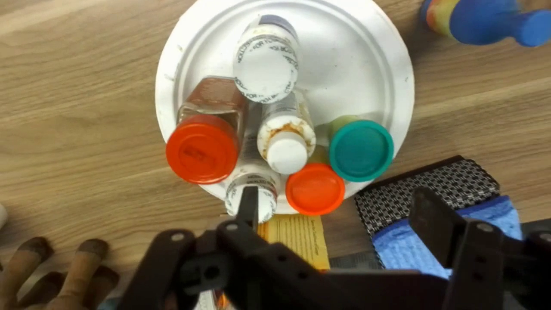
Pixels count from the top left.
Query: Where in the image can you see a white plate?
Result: (357, 56)
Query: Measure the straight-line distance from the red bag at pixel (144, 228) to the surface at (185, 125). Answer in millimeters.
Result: not in view
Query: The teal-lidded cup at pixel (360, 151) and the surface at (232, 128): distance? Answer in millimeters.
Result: approximately 110 mm
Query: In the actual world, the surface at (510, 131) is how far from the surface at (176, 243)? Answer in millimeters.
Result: approximately 326 mm
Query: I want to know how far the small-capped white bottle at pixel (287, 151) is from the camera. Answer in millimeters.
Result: approximately 204 mm
